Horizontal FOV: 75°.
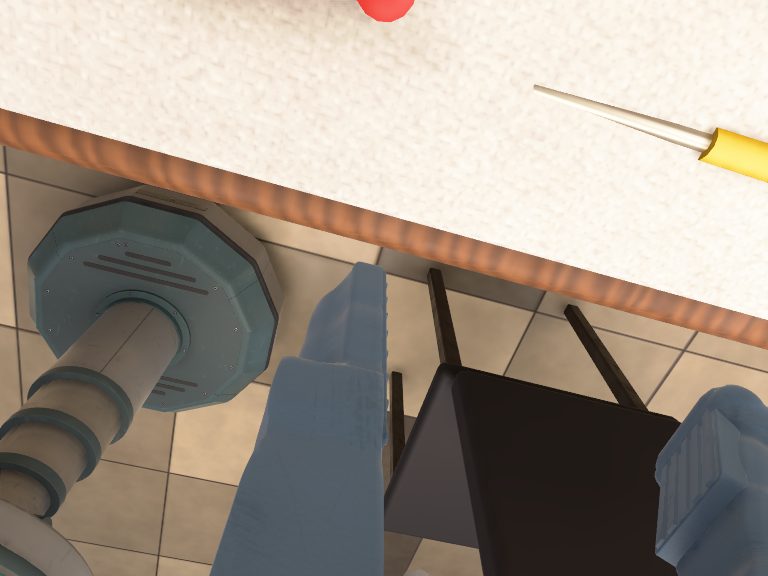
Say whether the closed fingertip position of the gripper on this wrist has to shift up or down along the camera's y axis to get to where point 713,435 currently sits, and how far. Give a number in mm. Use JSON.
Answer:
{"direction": "down", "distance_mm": 28}

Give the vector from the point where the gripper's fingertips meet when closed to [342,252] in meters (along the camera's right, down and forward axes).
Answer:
(-0.095, -0.092, 1.024)

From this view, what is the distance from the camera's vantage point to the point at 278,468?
69 mm

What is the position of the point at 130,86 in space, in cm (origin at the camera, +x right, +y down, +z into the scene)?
(-13.3, -10.6, 26.0)

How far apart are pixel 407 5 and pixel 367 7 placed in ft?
0.054

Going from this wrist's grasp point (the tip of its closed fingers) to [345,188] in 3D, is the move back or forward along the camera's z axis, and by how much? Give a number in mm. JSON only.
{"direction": "forward", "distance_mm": 135}

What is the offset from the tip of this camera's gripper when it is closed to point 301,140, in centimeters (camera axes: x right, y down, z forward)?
(-4.3, -8.9, 12.2)

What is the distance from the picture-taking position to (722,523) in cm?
10.4

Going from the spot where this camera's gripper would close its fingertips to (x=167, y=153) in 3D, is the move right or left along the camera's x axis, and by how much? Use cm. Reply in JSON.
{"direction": "left", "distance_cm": 11.9}

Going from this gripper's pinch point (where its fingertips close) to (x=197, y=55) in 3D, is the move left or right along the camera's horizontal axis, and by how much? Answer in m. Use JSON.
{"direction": "left", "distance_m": 0.092}

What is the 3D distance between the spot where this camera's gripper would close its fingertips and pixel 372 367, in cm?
5.2

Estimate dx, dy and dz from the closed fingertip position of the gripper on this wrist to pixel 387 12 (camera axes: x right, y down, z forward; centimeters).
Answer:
(0.4, -12.1, 5.4)

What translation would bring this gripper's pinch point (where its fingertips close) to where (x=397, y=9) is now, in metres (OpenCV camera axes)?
(0.008, -0.122, 0.054)

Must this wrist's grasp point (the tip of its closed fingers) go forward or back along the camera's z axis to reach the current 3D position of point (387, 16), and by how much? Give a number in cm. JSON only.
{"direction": "forward", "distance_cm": 5.6}

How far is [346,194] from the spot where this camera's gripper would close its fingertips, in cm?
15.1

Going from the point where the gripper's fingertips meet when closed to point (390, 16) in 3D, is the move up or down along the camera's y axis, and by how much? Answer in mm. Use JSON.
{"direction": "up", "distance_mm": 121}

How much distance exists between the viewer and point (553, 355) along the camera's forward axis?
1.309m

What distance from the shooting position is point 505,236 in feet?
0.979
